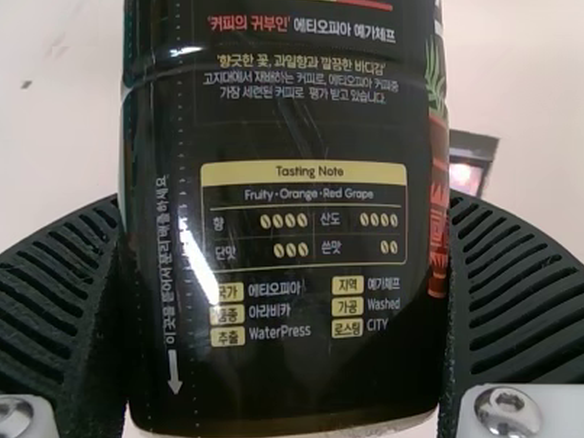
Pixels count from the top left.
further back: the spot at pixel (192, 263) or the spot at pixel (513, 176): the spot at pixel (513, 176)
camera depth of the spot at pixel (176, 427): 0.088 m
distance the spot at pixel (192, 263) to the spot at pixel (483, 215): 0.055 m
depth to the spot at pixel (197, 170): 0.087 m
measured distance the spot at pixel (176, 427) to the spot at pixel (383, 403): 0.032 m
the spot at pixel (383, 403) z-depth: 0.089 m
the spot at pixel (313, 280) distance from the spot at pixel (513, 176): 0.200 m
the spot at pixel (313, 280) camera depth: 0.086 m
